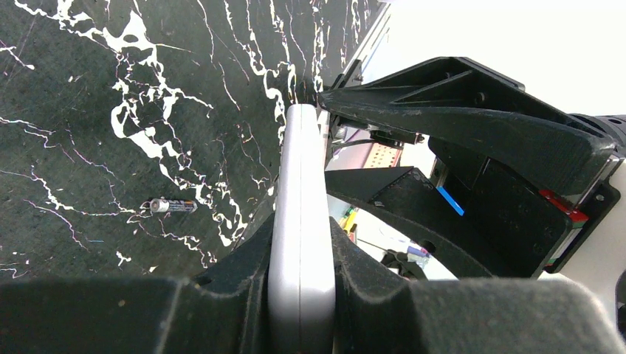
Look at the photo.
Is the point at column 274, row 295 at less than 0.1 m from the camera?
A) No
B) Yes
B)
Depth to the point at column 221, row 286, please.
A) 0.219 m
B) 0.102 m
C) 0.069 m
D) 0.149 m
C)
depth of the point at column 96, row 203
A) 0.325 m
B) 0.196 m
B)
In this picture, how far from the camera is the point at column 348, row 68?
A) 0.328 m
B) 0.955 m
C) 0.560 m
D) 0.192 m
C)
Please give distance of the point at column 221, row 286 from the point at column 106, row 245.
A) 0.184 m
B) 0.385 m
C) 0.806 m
A)
